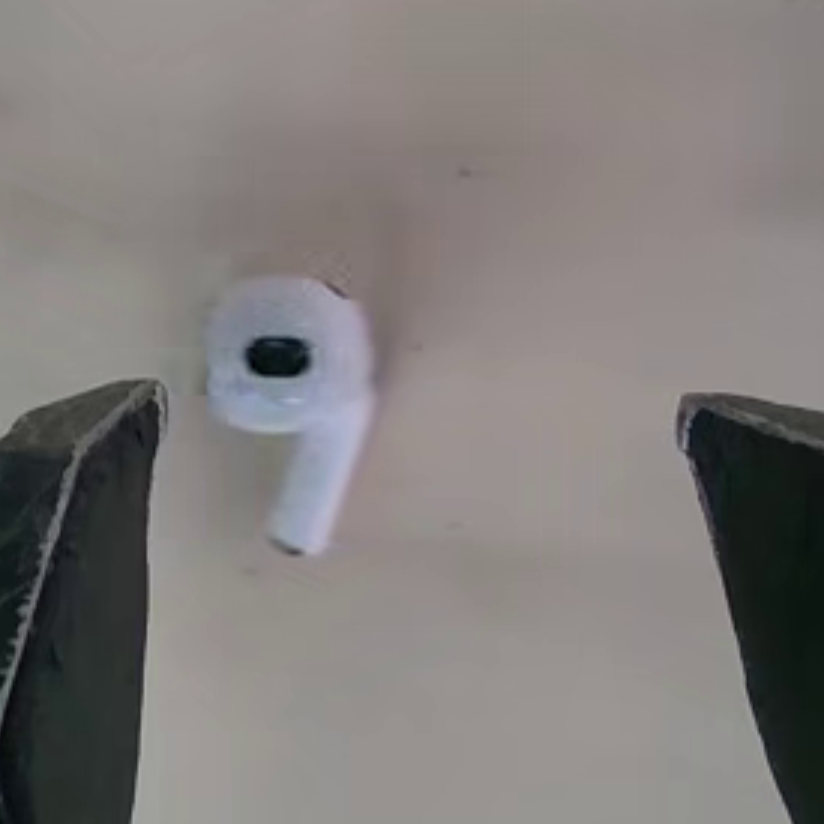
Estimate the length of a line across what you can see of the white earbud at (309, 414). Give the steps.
Physical size ~ 1.5 cm
Opposite edges: (214, 414), (370, 414)
Size in the image = 370 - 214 = 156 px
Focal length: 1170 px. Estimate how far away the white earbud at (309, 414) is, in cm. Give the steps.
Distance from the camera = focal length * physical size / size in the image = 1170 * 1.5 / 156 = 11.2 cm
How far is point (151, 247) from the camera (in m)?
0.11
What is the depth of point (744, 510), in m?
0.10
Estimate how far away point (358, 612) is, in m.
0.12
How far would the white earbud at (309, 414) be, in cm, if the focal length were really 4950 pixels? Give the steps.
Distance from the camera = focal length * physical size / size in the image = 4950 * 1.5 / 156 = 47.6 cm
